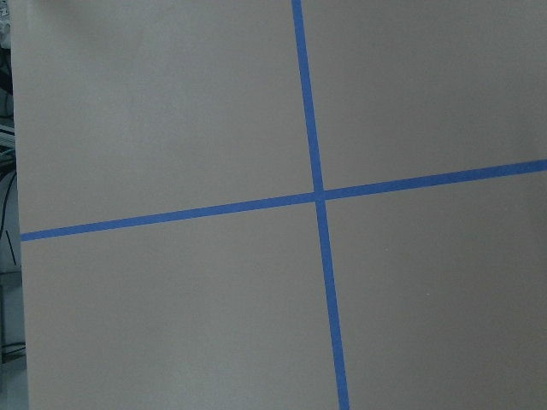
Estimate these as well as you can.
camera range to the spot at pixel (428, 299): 15 in.
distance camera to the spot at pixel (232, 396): 17 in.
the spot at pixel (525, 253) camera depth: 14 in.
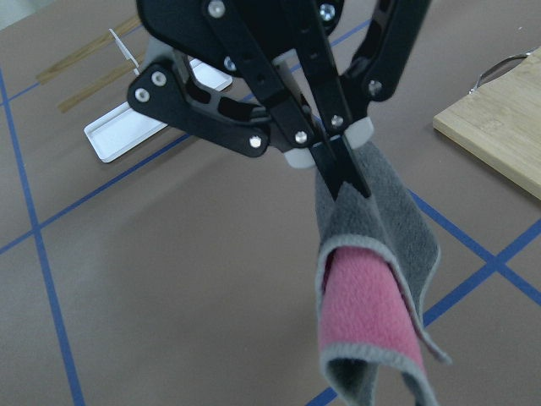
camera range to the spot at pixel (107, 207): 21 in.
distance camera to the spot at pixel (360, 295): 6 in.
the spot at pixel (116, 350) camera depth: 16 in.
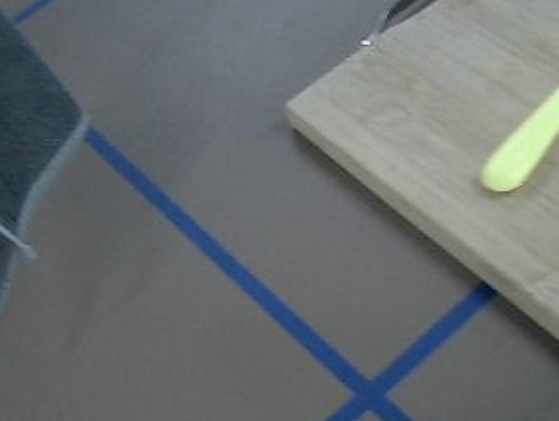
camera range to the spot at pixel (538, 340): 17 in.
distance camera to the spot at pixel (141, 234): 20 in.
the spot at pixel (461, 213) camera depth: 18 in.
